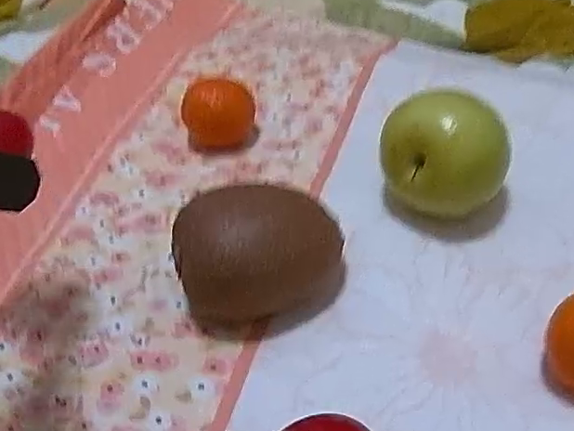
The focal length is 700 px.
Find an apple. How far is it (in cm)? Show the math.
Location: (445, 146)
Edge pixels: (380, 154), (510, 154)
Size in pixels = 510 - 380 = 130 px
Real size ~ 5.3 cm
Depth = focal length * real size / size in pixels = 700 * 5.3 / 130 = 28.5 cm
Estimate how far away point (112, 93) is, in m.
0.369
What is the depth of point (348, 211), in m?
0.301
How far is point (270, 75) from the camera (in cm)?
37.1
